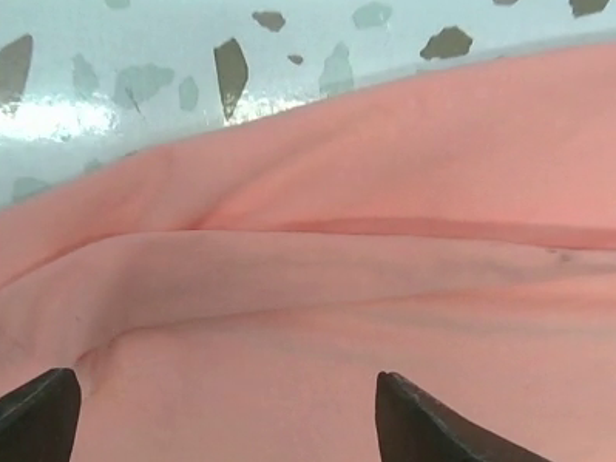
| the surface at x=562, y=197 distance to camera | 24.0 centimetres |
| the surface at x=263, y=39 ↔ the surface at x=8, y=197 distance | 10.4 centimetres |
| measured depth of the surface at x=94, y=33 | 20.4 centimetres |
| extra camera distance the surface at x=326, y=459 compared to the surface at x=65, y=14 | 3.4 centimetres |
